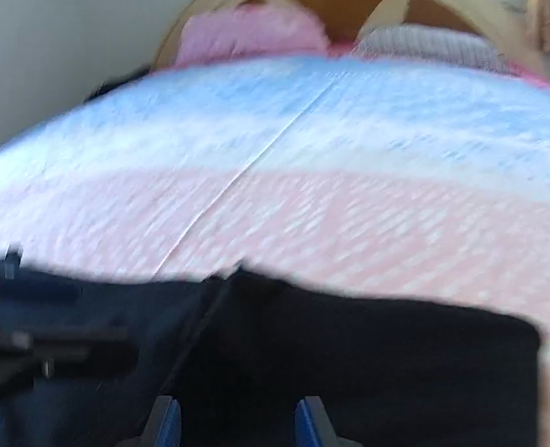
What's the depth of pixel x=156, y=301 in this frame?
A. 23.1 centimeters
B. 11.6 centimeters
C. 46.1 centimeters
A
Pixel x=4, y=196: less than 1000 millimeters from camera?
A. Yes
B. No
A
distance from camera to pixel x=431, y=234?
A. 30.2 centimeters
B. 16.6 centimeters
A
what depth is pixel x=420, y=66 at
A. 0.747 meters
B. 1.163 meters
B
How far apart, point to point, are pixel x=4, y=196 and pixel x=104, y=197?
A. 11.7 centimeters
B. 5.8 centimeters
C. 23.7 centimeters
C
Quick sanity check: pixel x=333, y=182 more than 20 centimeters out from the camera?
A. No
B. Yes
B
